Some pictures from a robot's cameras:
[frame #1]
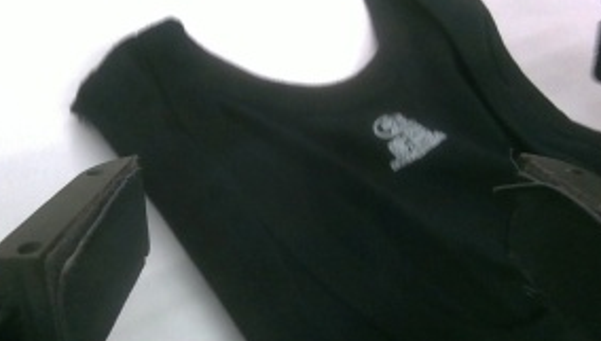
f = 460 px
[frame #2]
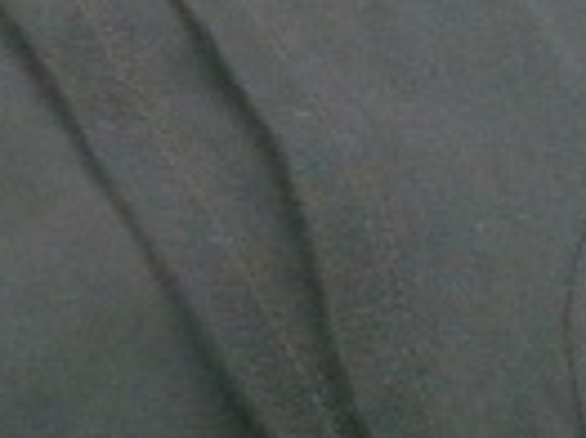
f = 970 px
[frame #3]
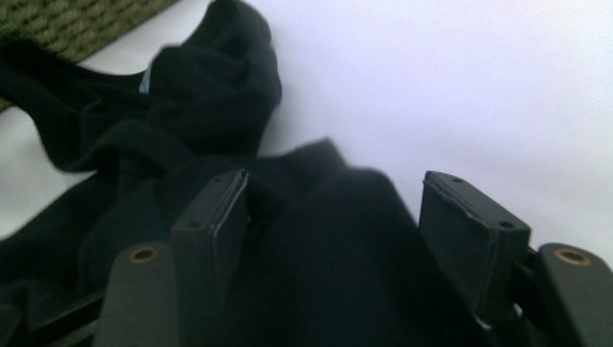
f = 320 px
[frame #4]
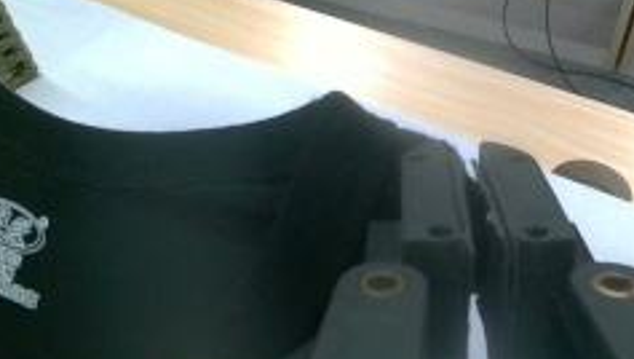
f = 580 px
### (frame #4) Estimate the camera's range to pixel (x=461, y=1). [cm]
approximately 166.4 cm

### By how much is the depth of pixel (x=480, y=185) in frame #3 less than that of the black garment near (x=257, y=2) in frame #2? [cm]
3.0 cm

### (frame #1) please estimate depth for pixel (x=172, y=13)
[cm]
approximately 19.2 cm

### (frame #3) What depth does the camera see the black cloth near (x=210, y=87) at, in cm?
approximately 16.5 cm

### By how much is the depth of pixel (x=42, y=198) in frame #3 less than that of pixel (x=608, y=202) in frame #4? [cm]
9.5 cm

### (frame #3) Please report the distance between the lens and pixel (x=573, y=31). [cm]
approximately 20.1 cm

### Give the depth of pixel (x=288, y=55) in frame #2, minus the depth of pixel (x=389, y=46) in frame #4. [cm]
-26.7 cm

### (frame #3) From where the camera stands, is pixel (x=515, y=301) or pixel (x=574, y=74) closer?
pixel (x=515, y=301)

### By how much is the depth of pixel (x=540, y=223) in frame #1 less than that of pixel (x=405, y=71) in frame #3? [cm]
11.8 cm

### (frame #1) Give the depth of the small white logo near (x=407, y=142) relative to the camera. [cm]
approximately 19.6 cm

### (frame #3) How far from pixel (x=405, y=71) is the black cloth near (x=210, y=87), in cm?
approximately 12.6 cm

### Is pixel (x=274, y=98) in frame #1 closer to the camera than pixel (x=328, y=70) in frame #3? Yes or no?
yes

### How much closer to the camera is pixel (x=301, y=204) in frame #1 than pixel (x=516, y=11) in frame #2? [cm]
4.1 cm

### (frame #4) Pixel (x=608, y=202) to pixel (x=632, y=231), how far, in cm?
approximately 2.2 cm

